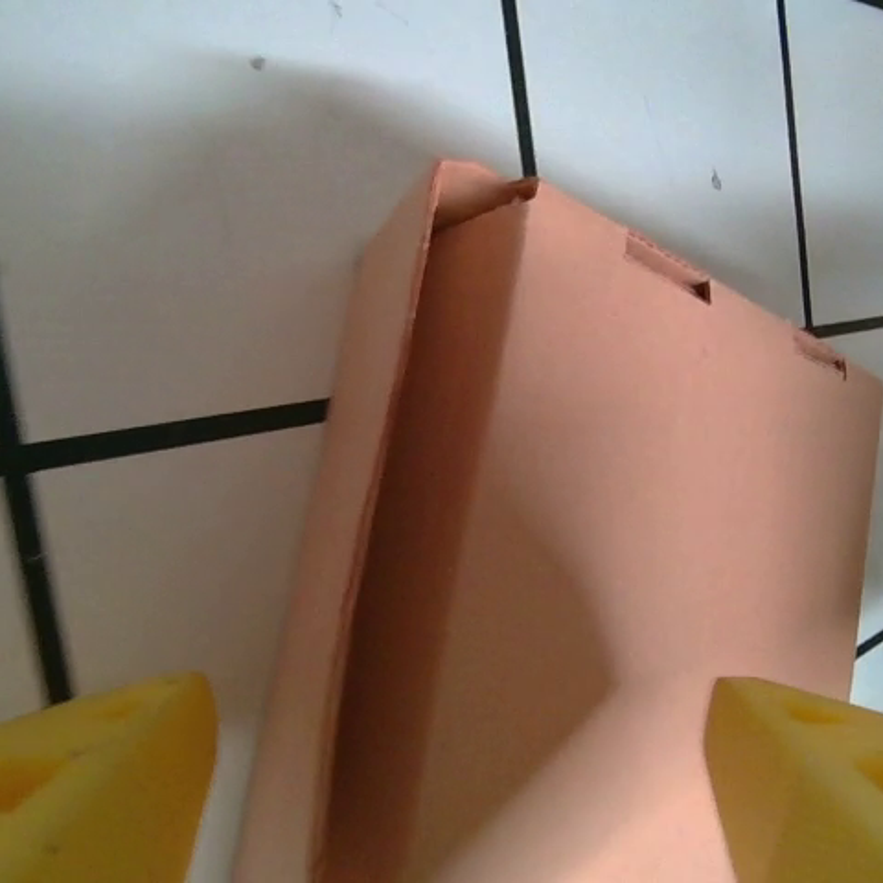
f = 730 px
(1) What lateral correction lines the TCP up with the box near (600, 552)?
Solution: Right: 0.019m.
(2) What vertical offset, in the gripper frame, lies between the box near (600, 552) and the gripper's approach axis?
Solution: Up: 0.014m.
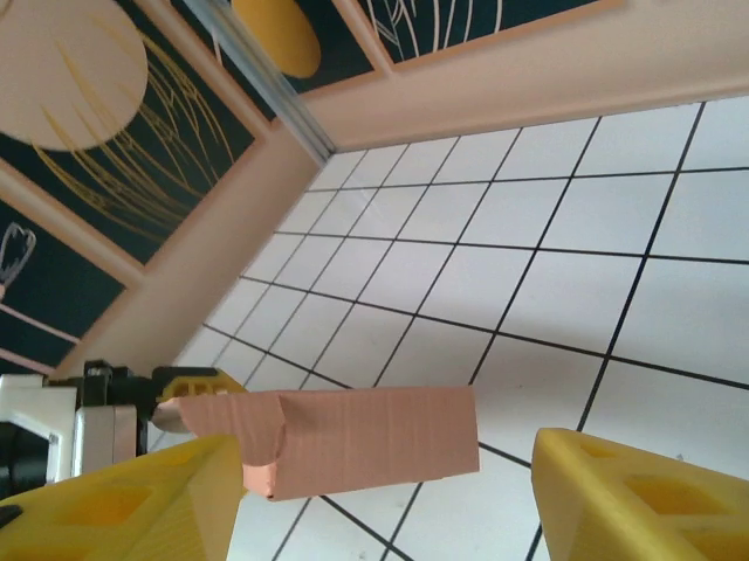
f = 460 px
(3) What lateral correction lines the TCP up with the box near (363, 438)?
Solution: Left: 0.007m.
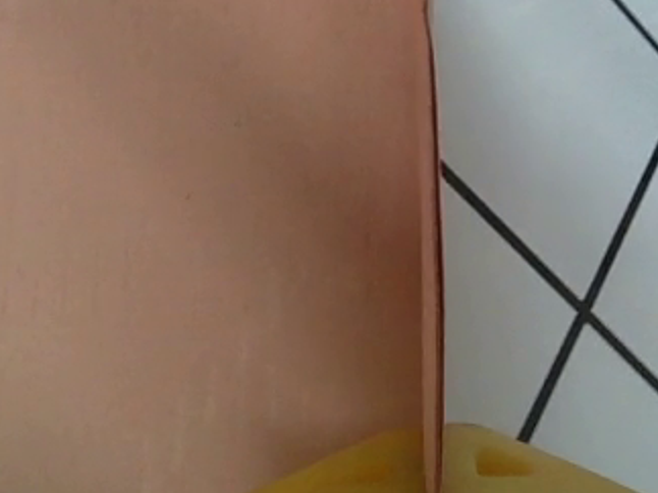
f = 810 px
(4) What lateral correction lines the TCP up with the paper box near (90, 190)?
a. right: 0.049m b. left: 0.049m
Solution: b
